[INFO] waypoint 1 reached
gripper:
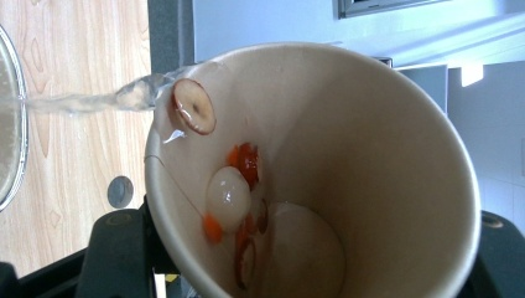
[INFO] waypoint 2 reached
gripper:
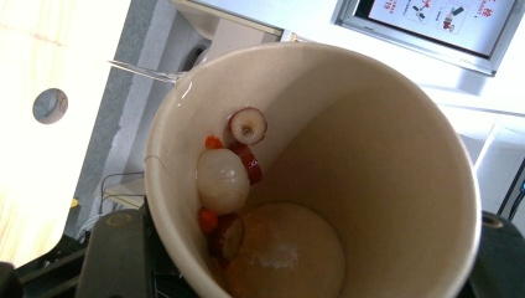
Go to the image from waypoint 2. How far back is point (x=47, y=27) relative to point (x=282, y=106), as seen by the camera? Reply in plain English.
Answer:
Depth difference is 19.3 centimeters.
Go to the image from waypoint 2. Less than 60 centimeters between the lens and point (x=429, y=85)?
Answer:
No.
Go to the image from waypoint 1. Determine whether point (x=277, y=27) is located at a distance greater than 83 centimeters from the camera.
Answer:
Yes.
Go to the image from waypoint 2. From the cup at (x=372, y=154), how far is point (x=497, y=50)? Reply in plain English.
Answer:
Around 167.6 centimeters.
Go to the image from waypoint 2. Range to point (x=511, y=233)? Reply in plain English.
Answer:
I'd estimate 6.2 centimeters.
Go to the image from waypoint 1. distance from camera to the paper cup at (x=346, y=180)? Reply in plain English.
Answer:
Maybe 12.1 centimeters.
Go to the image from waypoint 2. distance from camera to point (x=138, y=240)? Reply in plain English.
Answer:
6.3 centimeters.
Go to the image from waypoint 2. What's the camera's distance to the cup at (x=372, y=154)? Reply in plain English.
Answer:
Looks like 10.1 centimeters.
